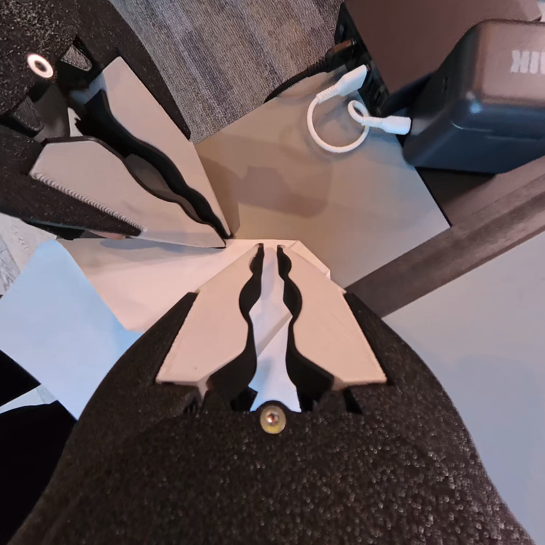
1. What's the 3D distance the spot at pixel (x=405, y=335) to the spot at pixel (x=529, y=364)? Tell me briefly.
~87 millimeters
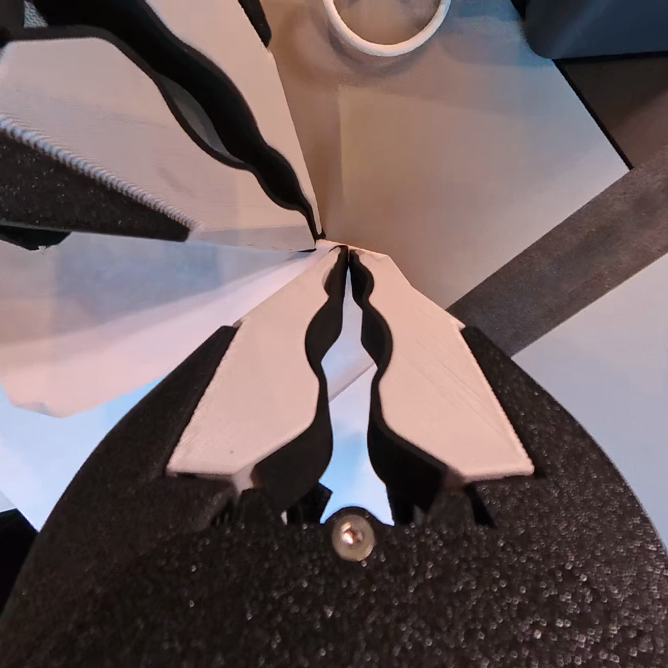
2. What's the 3D distance the spot at pixel (x=261, y=88) to the spot at pixel (x=315, y=23)? Tell me briefly.
~61 millimeters
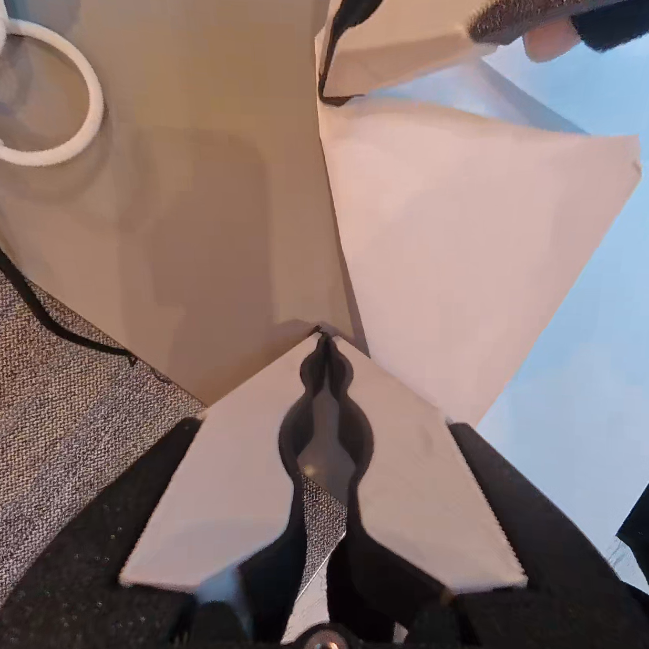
3. What's the 3D distance the spot at pixel (x=144, y=448) to the spot at pixel (x=31, y=92)? Tell me briefly.
~742 millimeters
